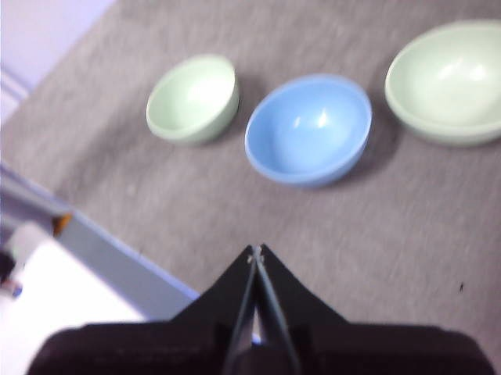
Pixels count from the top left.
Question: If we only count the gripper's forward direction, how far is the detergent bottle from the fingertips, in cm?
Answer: No detergent bottle in view, so I can't say.

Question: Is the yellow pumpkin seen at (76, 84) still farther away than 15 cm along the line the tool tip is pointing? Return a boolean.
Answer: This photo doesn't show any yellow pumpkin.

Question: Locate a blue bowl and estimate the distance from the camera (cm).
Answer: (309, 129), 43.4 cm

